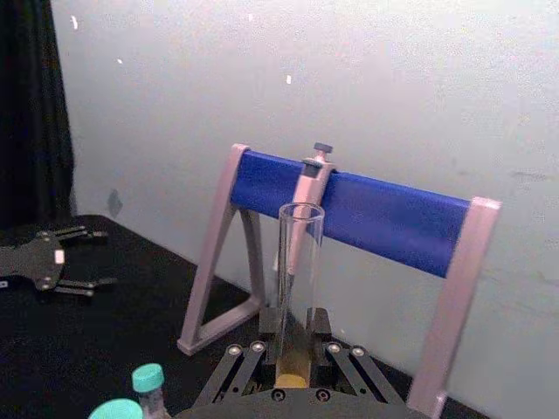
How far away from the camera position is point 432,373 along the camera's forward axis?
28.7cm

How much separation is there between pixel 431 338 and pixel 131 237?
2.213 ft

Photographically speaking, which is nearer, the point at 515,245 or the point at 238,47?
the point at 515,245

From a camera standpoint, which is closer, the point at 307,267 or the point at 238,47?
the point at 307,267

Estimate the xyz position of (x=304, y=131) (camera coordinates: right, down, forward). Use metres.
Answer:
(0.039, -0.112, 0.490)

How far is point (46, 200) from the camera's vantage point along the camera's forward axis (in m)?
0.93

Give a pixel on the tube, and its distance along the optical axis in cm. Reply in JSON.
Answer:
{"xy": [300, 263], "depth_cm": 12.6}

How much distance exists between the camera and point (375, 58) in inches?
16.17

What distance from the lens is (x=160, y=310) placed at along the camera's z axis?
537 mm

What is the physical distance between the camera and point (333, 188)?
13.90 inches

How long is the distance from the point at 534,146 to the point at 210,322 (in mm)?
452

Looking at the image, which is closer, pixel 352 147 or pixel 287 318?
pixel 287 318

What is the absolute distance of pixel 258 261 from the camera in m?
0.52

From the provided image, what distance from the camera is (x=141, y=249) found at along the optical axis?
727 mm

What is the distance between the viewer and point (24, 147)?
35.73 inches

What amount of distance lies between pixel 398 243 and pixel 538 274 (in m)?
0.17

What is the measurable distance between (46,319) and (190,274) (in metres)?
0.24

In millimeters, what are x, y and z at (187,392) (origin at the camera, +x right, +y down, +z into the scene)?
(-104, 211, 394)
